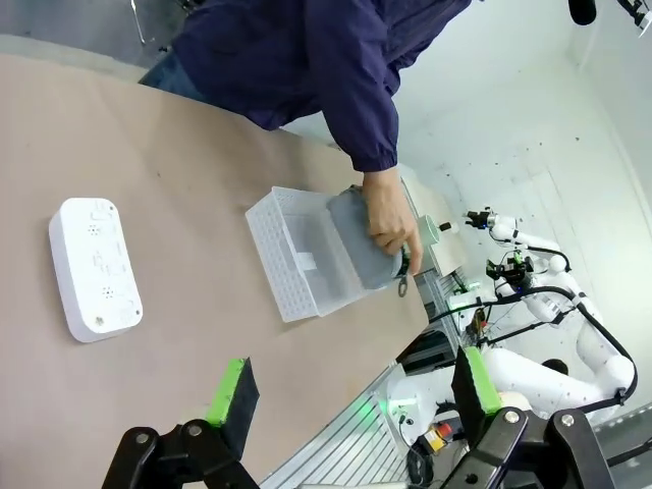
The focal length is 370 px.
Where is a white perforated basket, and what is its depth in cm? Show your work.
Position in the image: (283, 228)
Edges: (280, 187), (328, 313)
Size in the image = sqrt((328 - 280)**2 + (313 - 187)**2) = 135 px
Actual size ~ 21.7 cm
Distance = focal length * actual size / size in the image = 370 * 21.7 / 135 = 59.5 cm
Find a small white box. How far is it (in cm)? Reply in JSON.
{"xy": [98, 290], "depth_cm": 29.5}
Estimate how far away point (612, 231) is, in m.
2.995
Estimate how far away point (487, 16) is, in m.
2.264
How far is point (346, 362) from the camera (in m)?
0.701
